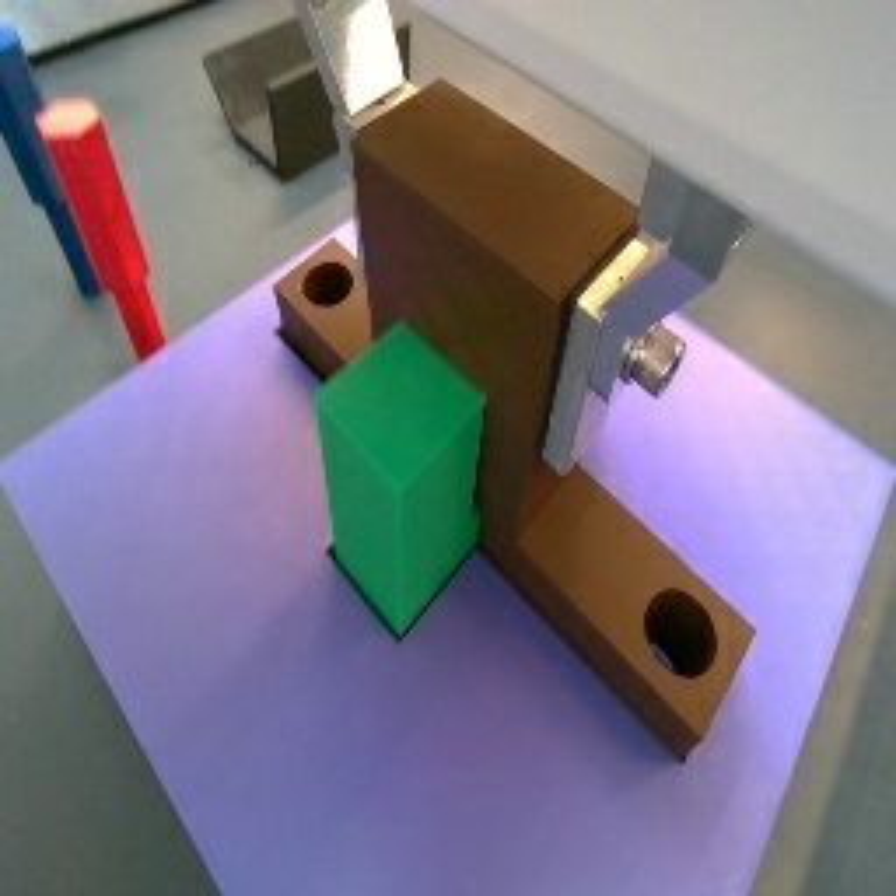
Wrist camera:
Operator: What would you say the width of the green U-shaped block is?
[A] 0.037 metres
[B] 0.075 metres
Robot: [A]
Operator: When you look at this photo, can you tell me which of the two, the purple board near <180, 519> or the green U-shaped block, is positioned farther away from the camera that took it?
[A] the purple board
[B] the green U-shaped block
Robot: [A]
